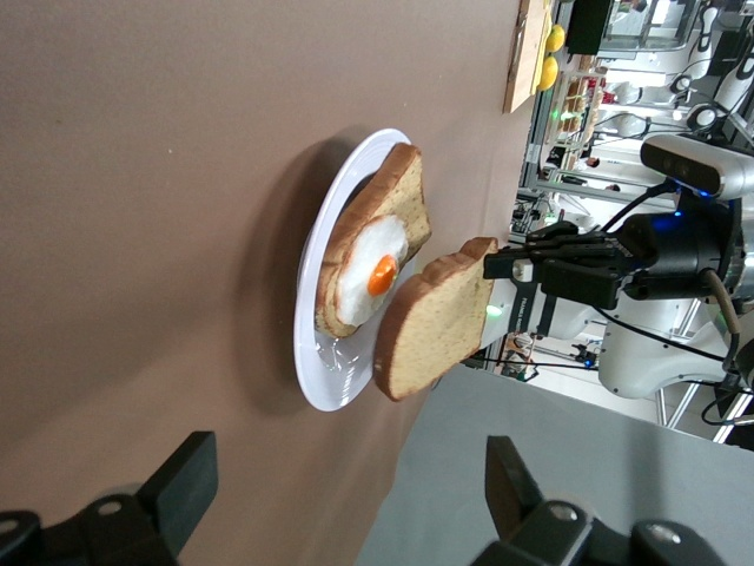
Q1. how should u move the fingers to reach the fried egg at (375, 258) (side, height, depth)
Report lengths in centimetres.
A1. 0.6 centimetres right, 6.8 centimetres up, 18.2 centimetres forward

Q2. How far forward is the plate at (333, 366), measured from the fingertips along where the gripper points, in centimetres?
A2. 19.5 centimetres

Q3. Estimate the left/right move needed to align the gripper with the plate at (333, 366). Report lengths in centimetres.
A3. 2.7 centimetres left

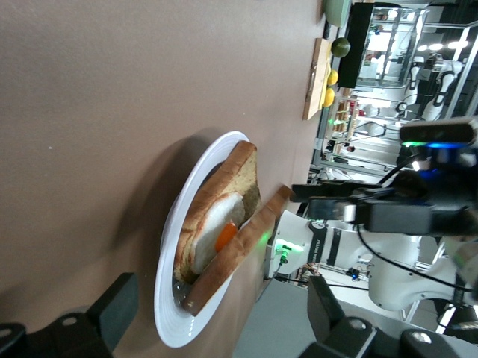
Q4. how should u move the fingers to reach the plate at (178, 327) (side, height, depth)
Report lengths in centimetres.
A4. 4.8 centimetres left, 8.1 centimetres down, 9.4 centimetres forward

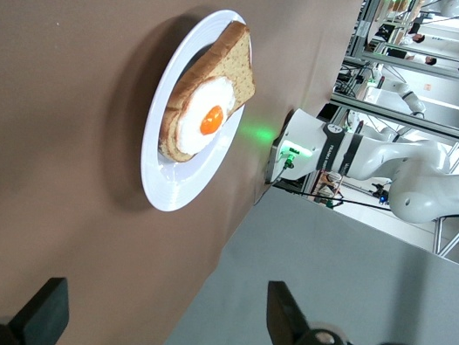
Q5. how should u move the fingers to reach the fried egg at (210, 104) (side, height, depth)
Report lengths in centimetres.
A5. 3.2 centimetres right, 11.4 centimetres up, 19.5 centimetres forward

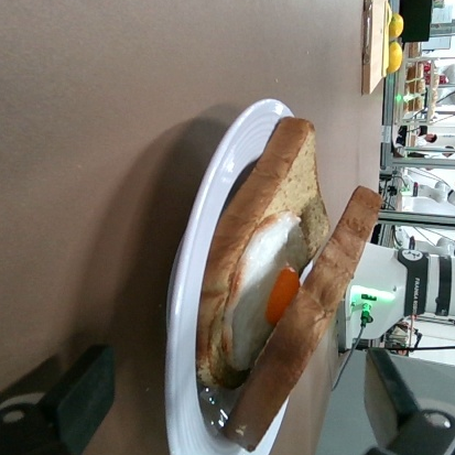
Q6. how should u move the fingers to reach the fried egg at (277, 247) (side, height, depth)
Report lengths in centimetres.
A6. 1.6 centimetres right, 3.6 centimetres up, 7.2 centimetres forward

